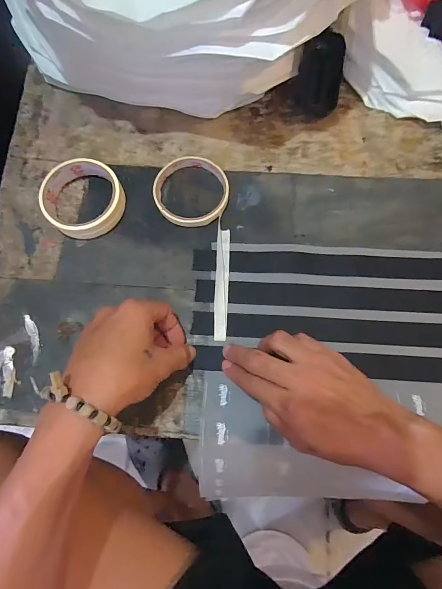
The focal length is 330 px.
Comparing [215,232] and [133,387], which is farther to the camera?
[215,232]

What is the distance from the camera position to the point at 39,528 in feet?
0.724

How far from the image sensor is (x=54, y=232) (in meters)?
0.386

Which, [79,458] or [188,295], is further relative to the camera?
[188,295]

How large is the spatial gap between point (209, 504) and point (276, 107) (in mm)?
638

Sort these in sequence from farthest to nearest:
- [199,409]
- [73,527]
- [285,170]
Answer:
1. [285,170]
2. [199,409]
3. [73,527]

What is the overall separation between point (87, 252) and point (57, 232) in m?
0.044

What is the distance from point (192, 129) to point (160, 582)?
0.505 metres

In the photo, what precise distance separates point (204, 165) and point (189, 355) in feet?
0.746

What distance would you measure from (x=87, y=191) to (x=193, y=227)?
0.458ft

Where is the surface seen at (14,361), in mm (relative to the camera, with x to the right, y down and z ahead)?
(-217, 71, 349)

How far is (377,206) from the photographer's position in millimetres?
396

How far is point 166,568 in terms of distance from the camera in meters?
0.345

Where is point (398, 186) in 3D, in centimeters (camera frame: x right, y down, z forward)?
(21.2, -12.9, 39.9)

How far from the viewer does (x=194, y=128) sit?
41.8cm

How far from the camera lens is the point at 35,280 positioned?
37.1 centimetres

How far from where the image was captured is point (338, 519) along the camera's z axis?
61.3 cm

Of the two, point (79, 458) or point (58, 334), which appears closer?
point (79, 458)

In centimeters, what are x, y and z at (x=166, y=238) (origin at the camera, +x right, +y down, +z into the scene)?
(-6.3, -6.4, 38.2)

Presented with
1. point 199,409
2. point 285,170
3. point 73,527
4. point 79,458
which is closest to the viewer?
point 79,458

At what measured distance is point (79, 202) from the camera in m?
0.398

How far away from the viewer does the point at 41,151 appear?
0.410 metres

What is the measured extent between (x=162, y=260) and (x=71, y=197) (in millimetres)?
138
